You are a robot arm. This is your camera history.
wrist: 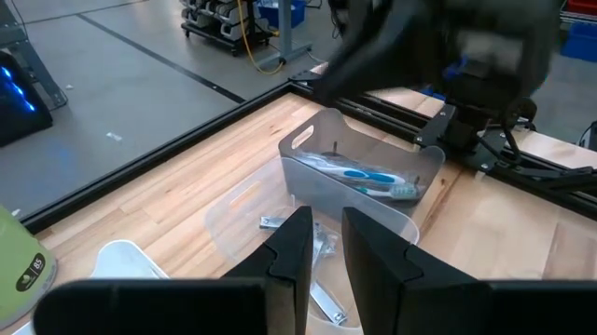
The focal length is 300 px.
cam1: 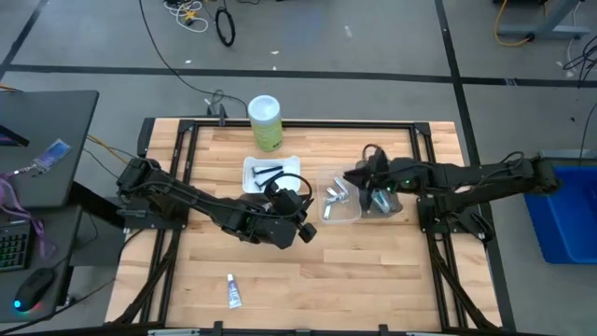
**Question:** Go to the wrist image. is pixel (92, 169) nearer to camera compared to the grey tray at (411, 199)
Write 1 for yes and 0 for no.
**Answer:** 0

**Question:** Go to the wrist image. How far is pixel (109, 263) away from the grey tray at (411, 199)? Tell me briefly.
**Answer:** Straight line: 14 inches.

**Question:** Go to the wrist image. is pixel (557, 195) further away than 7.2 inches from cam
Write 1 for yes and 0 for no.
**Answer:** 1

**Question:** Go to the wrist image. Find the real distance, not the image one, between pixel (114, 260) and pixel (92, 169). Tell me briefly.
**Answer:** 70 inches

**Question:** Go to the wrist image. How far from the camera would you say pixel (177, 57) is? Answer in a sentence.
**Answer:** Its depth is about 116 inches.

